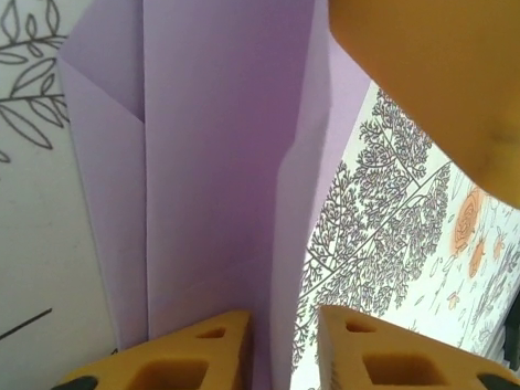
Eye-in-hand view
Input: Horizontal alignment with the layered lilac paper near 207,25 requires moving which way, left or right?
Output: left
